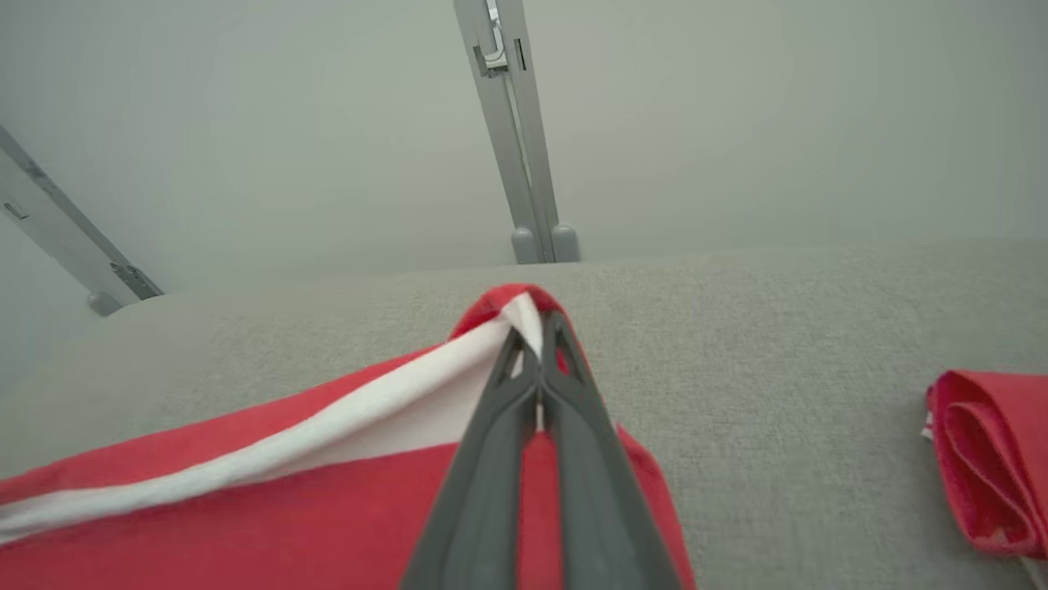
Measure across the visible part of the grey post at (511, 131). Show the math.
Real size ≈ 7.6 cm
Edge pixels: (490, 137), (542, 124)
Apparent size = √((542 - 490)² + (137 - 124)²) = 54 px
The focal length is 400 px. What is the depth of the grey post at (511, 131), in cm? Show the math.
Distance = focal length × real size / apparent size = 400 × 7.6 / 54 = 56.3 cm
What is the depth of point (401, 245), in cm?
73.2
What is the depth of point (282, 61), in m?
0.55
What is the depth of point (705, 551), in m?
0.17
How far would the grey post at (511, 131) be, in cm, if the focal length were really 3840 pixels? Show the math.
Distance = focal length × real size / apparent size = 3840 × 7.6 / 54 = 540.4 cm
